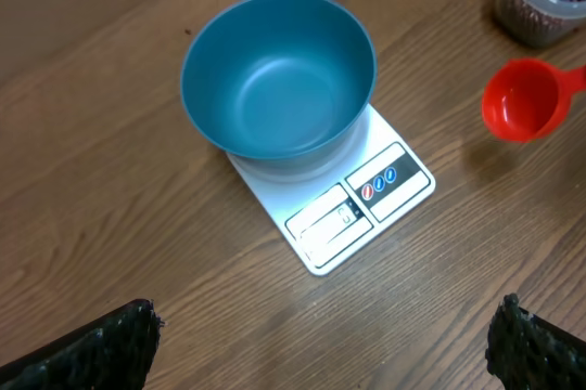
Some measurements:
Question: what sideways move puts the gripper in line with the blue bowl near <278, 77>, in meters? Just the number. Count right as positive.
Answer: -0.053

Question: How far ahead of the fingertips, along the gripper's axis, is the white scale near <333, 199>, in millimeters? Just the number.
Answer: 235

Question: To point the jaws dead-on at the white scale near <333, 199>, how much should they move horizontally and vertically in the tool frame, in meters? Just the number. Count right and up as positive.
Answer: (0.005, -0.082)

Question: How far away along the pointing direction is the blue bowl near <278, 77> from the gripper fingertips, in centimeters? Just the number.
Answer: 31.1

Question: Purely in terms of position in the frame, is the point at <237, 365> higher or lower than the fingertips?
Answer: lower

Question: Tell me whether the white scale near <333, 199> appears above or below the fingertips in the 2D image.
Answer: above

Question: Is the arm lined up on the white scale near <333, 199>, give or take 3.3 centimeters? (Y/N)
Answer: N

